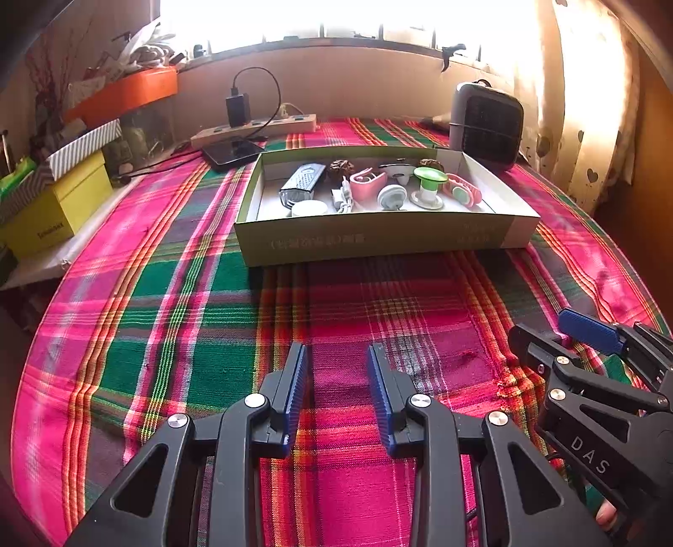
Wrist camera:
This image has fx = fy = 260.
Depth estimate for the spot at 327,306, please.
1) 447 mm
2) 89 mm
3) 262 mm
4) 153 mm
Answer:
4
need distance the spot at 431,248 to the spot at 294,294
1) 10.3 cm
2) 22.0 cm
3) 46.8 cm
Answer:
1
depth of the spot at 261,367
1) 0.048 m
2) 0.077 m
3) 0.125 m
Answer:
3
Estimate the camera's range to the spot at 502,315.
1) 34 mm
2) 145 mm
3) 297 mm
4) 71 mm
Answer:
2
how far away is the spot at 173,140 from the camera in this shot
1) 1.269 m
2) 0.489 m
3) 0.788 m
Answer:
2
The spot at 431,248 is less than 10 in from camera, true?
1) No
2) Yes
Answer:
2
